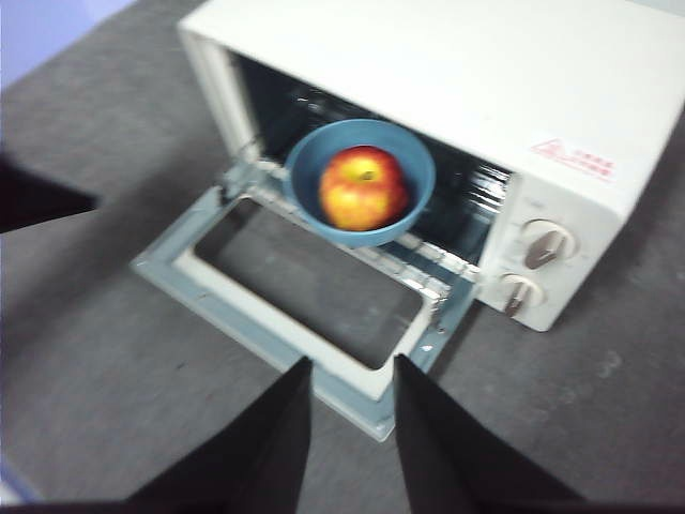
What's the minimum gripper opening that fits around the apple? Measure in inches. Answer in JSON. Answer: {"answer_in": 2.7}
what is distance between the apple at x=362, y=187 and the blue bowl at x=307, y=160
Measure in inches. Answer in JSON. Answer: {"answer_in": 2.8}
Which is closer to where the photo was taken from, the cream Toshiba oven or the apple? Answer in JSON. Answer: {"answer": "cream Toshiba oven"}
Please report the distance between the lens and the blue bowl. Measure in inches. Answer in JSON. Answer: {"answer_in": 16.4}
